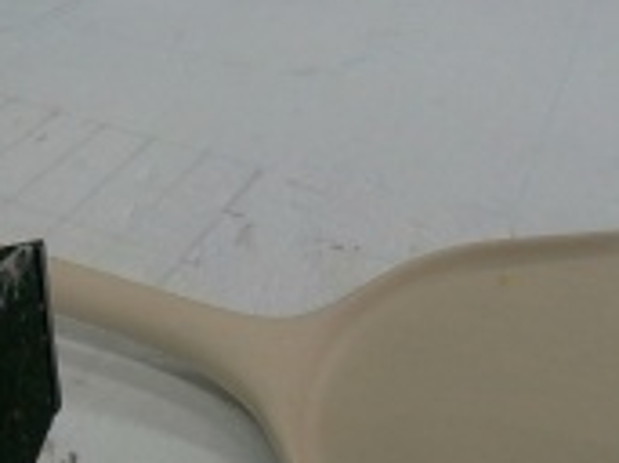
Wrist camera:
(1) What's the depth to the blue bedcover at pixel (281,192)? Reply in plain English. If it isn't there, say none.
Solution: none
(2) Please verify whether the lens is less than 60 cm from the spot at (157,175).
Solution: yes
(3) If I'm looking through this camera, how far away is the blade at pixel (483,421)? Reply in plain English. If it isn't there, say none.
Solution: By my estimate, the blade at pixel (483,421) is 15.6 cm from the camera.
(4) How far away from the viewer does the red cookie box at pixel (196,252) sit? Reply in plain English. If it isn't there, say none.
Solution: none
